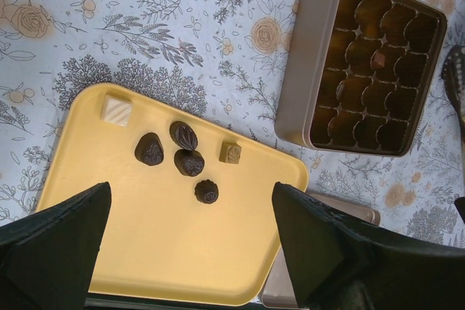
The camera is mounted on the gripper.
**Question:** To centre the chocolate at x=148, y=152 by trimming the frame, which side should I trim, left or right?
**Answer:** Right

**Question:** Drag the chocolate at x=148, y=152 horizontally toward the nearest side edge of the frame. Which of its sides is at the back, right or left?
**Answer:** Right

